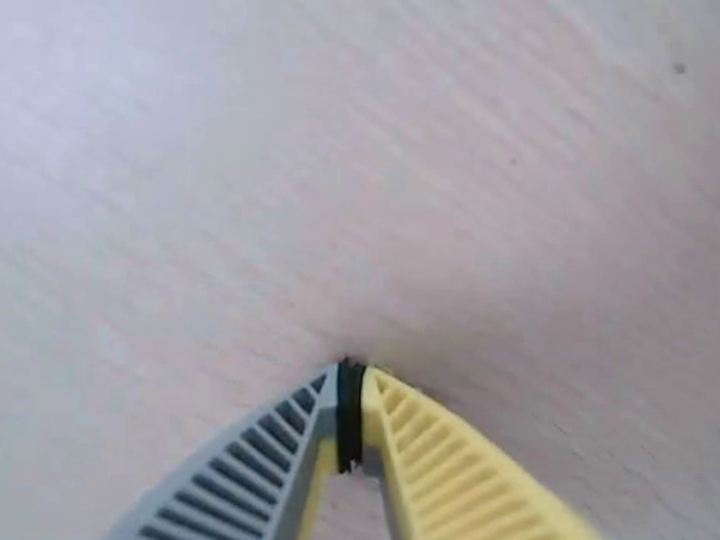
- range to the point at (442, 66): 10 cm.
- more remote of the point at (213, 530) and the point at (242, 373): The point at (242, 373).
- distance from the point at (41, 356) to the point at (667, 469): 11 cm.
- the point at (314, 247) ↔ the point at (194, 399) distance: 4 cm.
